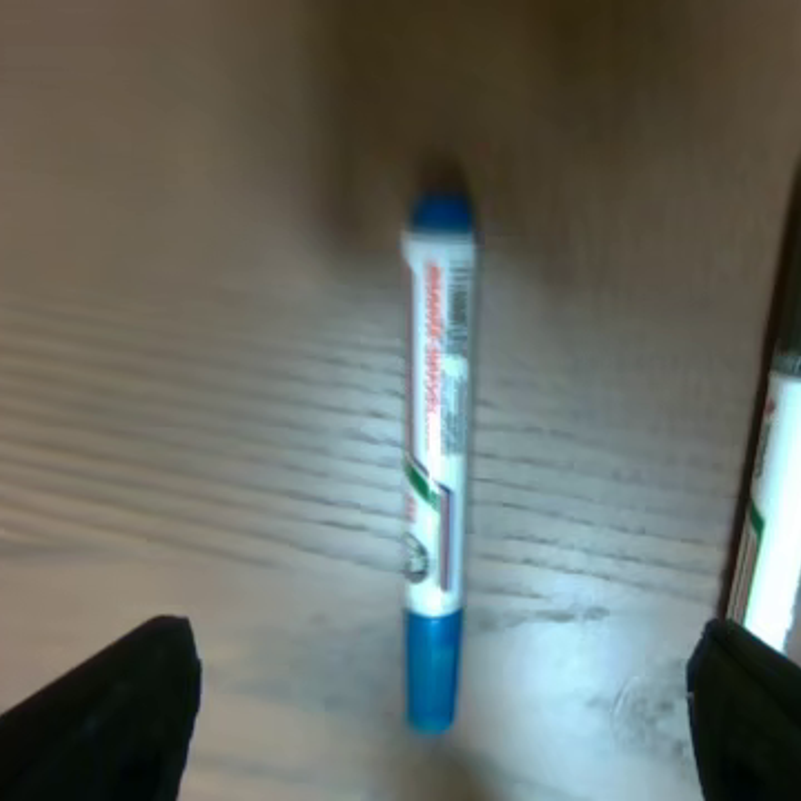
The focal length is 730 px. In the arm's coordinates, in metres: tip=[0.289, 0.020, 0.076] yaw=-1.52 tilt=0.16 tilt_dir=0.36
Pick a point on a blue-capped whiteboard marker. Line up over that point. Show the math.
Blue-capped whiteboard marker: at (439, 241)
Spot straight below the gripper: (449, 452)
Offset right in the image ≈ -0.003 m
Offset up in the image ≈ 0.048 m
Image right, in the arm's axes = (cos(yaw), sin(yaw)) = (cos(-1.52), sin(-1.52)) = (0.051, -0.999)
Image up, in the arm's axes = (-sin(yaw), cos(yaw)) = (0.999, 0.051)
Move = offset right × image right + offset up × image up = -0.003 × (0.051, -0.999) + 0.048 × (0.999, 0.051) = (0.048, 0.005) m
Target = tip + move = (0.289, 0.020) + (0.048, 0.005) = (0.337, 0.025) m
Length of the move = √(0.048² + 0.005²) = 0.048 m
Lined up before moving (within 0.02 m)? 0.048 ≥ 0.02, so no
